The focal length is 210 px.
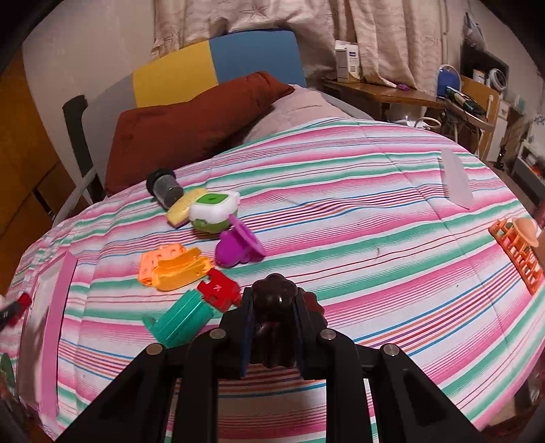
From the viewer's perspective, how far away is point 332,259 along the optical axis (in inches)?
8.41

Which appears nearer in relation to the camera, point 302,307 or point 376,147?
point 302,307

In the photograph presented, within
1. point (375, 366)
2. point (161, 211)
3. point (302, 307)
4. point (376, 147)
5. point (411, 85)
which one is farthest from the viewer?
point (411, 85)

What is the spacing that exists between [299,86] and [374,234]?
77.4cm

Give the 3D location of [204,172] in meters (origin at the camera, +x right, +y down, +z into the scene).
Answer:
(-0.126, -0.123, 0.368)

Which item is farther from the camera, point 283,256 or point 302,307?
point 283,256

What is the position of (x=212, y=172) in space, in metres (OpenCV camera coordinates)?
(-0.110, -0.121, 0.364)

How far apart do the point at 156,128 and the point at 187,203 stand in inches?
12.83

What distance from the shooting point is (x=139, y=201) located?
350 millimetres

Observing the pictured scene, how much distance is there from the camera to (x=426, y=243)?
20.2cm

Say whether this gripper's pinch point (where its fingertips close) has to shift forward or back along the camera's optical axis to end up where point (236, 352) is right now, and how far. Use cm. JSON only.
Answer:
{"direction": "back", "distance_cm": 6.0}

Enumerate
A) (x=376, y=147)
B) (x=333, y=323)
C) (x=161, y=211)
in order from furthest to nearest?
1. (x=376, y=147)
2. (x=161, y=211)
3. (x=333, y=323)

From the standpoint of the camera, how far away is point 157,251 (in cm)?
22.7

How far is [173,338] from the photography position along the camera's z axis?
144mm

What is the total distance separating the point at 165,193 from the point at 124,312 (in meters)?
0.18

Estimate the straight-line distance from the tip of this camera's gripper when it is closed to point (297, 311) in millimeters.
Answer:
39

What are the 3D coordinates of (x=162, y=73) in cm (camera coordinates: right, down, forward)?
(-47.0, -70.9, 60.0)

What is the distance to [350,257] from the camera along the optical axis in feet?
0.69

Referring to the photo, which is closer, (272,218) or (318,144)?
(272,218)

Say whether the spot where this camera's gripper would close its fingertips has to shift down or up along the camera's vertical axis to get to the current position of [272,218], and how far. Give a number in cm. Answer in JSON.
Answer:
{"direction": "up", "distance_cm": 6.1}

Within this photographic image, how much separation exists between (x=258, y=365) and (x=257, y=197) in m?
0.22

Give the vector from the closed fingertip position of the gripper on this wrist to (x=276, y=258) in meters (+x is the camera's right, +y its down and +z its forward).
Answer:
(0.004, -0.015, 0.096)

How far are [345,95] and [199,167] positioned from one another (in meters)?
0.82

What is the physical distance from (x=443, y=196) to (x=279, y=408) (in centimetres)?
35.8

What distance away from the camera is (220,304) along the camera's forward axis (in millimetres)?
180

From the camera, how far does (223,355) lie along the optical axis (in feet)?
0.22

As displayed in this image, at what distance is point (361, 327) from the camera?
6.34 inches
